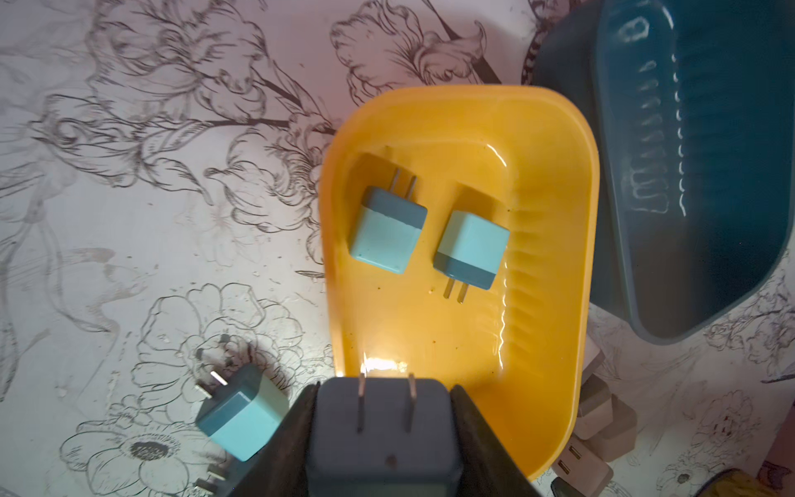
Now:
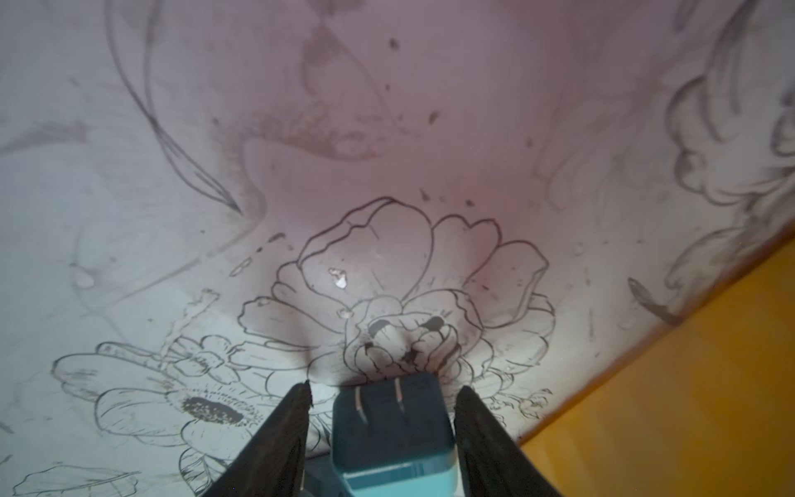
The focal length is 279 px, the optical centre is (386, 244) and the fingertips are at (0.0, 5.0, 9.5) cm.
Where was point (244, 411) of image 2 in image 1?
[166, 442]
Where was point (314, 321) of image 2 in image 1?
[167, 365]
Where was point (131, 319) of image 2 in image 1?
[87, 404]
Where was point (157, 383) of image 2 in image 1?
[112, 441]
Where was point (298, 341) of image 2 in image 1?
[167, 380]
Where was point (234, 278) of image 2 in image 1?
[121, 361]
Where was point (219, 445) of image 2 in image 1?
[166, 480]
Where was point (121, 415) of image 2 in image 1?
[102, 476]
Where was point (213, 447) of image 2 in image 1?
[163, 482]
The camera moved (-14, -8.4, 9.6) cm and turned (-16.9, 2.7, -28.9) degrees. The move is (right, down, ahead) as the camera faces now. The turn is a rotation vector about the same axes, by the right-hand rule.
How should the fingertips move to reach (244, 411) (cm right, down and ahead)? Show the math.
Match in image 1: (166, 442)
Lens distortion: small
Corrected for the turn = (166, 442) rotated by (16.9, -2.7, 28.9) degrees = (120, 226)
Parallax in y = 226 - 411 = -185 px
Pixels from centre = 226 - 244 = -18 px
Depth = (focal length × move down - pixels from centre × move ahead) / parallax = (279 × (-8.4) - (-18) × 9.6) / (-185) = (-2343.6 - (-172.8)) / (-185) = -2170.8 / (-185) = 11.7 cm
Right of the camera ≈ -6.0 cm
Down from the camera ≈ 6.6 cm
Offset = (right, down, depth) - fingertips = (-6.0, 6.6, 11.7) - (0.0, 5.0, 9.5) = (-6.0, 1.6, 2.2) cm
Would closing now pinch that exact spot? no
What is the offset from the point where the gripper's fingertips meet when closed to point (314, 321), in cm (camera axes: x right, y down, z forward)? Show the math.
Match in image 1: (167, 365)
Lens distortion: small
Corrected for the turn = (167, 365) rotated by (16.9, -2.7, 28.9) degrees = (139, 160)
Parallax in x = 139 - 314 = -175 px
Pixels from centre = 139 - 386 = -247 px
Depth = (focal length × move right - pixels from centre × move ahead) / parallax = (279 × (-14) - (-247) × 9.6) / (-175) = (-3906 - (-2371.2)) / (-175) = -1534.8 / (-175) = 8.8 cm
Right of the camera = (x - centre x) × depth / focal length = (314 - 386) × 8.8 / 279 = -2.3 cm
Down from the camera = (y - centre y) × depth / focal length = (321 - 244) × 8.8 / 279 = 2.4 cm
Offset = (right, down, depth) - fingertips = (-2.3, 2.4, 8.8) - (0.0, 5.0, 9.5) = (-2.3, -2.6, -0.7) cm
Would closing now pinch that exact spot? no
